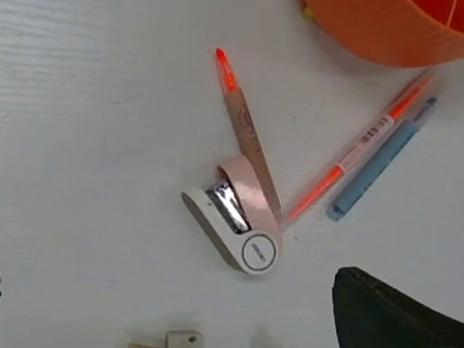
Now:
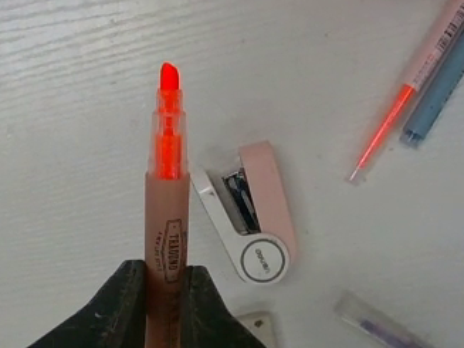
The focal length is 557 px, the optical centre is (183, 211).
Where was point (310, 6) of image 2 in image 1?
[287, 90]
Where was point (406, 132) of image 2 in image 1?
[333, 207]
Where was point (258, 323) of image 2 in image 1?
[192, 338]
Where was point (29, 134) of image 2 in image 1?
[28, 123]
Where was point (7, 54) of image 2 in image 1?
[28, 47]
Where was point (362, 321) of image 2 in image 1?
out of view
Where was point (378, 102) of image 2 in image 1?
[319, 179]
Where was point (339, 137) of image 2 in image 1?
[286, 198]
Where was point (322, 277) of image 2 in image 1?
[248, 309]
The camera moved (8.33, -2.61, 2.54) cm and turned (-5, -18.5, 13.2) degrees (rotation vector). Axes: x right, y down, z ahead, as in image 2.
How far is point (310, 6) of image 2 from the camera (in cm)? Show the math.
In image 1: (287, 90)
Lens distortion: small
Corrected for the turn = (287, 90) rotated by (5, 18.5, -13.2) degrees = (454, -26)
Parallax in x = 454 − 310 = 144 px
Pixels from centre = 454 − 183 = 271 px
Depth = (focal length × move right − pixels from centre × move ahead) ÷ parallax = (557 × 8.33 − 271 × 2.54) ÷ 144 = (4639.81 − 688.34) ÷ 144 = 3951.47 ÷ 144 = 27.4 cm
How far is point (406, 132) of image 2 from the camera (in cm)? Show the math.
In image 1: (333, 207)
Lens distortion: small
Corrected for the turn = (333, 207) rotated by (5, 18.5, -13.2) degrees = (541, 91)
Parallax in x = 541 − 406 = 135 px
Pixels from centre = 541 − 183 = 358 px
Depth = (focal length × move right − pixels from centre × move ahead) ÷ parallax = (557 × 8.33 − 358 × 2.54) ÷ 135 = (4639.81 − 909.32) ÷ 135 = 3730.49 ÷ 135 = 27.6 cm
